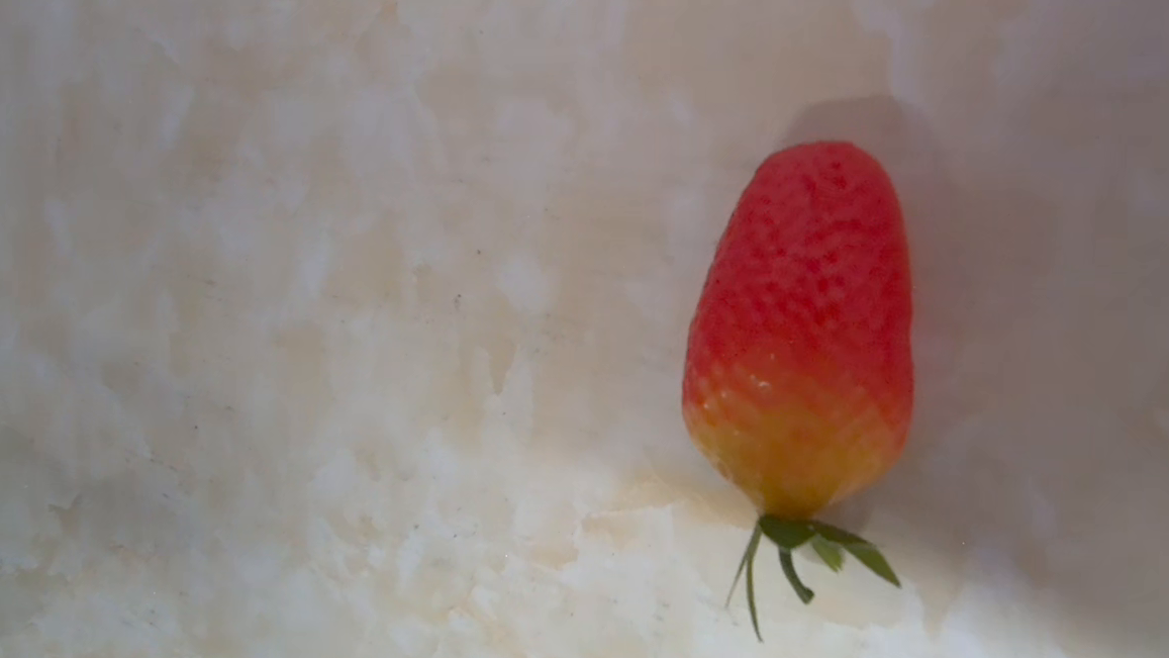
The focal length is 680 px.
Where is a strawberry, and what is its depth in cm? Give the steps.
Pixel: (798, 386)
Opposite edges: (682, 390), (912, 390)
Size in the image = 912 - 682 = 230 px
Physical size ≈ 3.8 cm
Distance from the camera = focal length * physical size / size in the image = 680 * 3.8 / 230 = 11.2 cm
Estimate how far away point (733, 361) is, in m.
0.11
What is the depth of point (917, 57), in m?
0.12
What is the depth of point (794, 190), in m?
0.12
